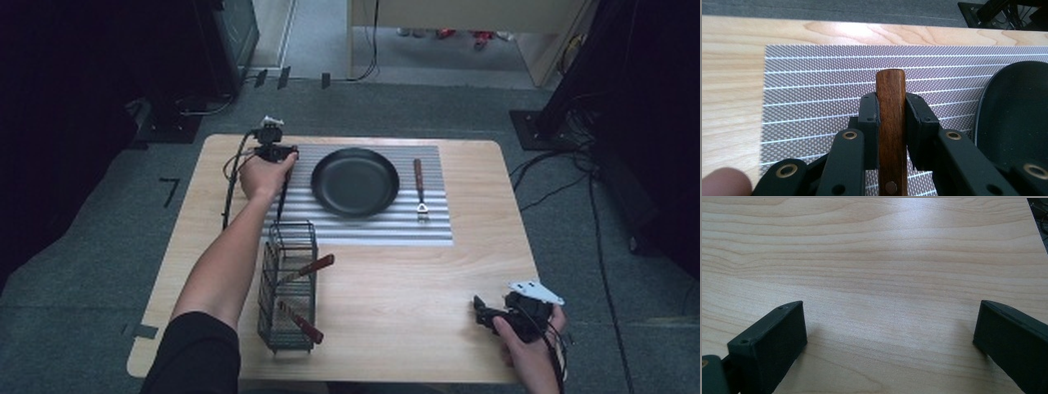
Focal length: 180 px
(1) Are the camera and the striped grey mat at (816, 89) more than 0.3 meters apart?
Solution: No
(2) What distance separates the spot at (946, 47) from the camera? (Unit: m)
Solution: The depth at the spot at (946, 47) is 0.188 meters.
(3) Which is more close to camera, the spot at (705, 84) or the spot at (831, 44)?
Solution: For the spot at (705, 84) versus the spot at (831, 44), closer to the camera is the spot at (705, 84).
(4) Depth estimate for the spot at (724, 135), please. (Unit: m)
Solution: The estimated depth of the spot at (724, 135) from the camera is 0.109 meters.
